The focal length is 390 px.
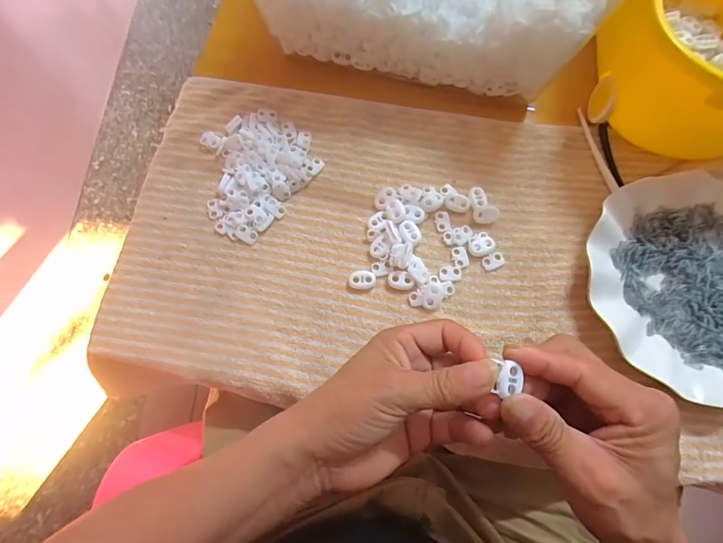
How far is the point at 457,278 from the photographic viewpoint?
32.7 cm

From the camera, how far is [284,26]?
13.69 inches

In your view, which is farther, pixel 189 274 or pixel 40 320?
pixel 40 320

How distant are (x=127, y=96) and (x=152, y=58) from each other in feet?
0.463

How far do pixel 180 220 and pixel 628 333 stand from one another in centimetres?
38.4

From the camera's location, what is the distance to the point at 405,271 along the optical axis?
1.057 feet

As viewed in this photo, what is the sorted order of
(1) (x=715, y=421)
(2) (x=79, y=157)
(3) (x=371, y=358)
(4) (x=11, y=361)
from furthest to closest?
(2) (x=79, y=157) > (4) (x=11, y=361) > (1) (x=715, y=421) > (3) (x=371, y=358)

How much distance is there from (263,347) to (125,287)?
131 mm

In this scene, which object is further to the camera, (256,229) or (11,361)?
(11,361)

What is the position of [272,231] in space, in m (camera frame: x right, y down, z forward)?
(-0.078, -0.035, 0.341)

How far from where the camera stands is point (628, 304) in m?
0.315

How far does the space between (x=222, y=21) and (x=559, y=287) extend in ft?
1.389

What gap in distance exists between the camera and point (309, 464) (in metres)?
0.229

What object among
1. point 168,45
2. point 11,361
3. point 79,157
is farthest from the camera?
point 79,157

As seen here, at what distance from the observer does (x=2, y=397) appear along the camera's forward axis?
858 millimetres

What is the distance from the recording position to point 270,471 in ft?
0.742

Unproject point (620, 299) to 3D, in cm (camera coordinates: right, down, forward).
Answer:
(20.9, 2.3, 31.4)

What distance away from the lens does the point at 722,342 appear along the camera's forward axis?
300 millimetres

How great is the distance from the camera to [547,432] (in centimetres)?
21.2

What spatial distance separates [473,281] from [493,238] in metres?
0.043

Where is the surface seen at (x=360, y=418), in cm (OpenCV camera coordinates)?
(0.0, 8.1, 21.4)

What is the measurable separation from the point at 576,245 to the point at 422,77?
0.205 metres

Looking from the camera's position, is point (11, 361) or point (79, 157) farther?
point (79, 157)
